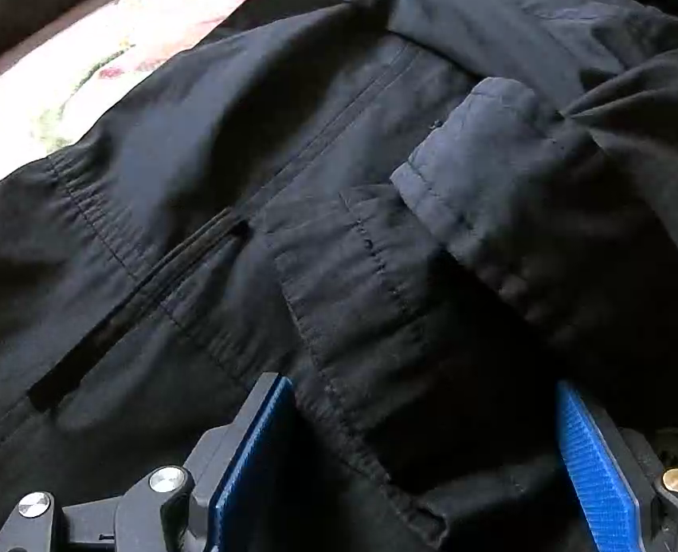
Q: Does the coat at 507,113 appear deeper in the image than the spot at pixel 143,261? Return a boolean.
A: False
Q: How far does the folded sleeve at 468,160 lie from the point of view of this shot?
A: 3.8 inches
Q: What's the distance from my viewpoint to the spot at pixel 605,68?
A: 6.6 inches
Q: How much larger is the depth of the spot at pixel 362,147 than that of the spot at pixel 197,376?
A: 1.6 inches
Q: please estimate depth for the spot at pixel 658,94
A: 5.3 inches
